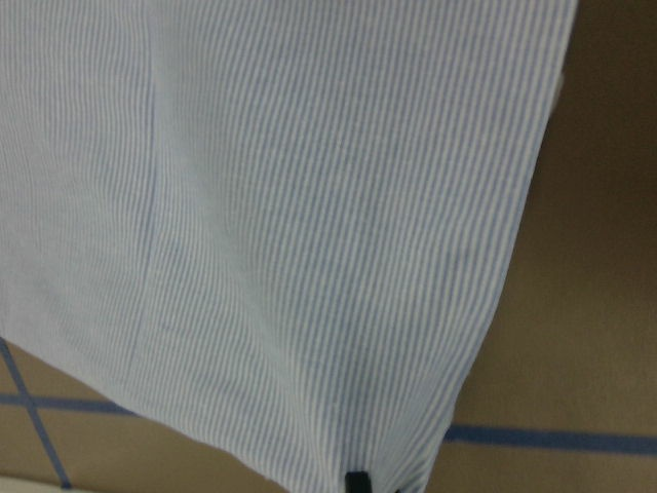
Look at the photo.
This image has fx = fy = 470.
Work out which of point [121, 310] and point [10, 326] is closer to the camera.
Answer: point [121, 310]
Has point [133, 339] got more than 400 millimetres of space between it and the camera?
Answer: no
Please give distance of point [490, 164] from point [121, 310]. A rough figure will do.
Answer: about 196 millimetres
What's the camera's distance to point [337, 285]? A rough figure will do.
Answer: about 195 millimetres
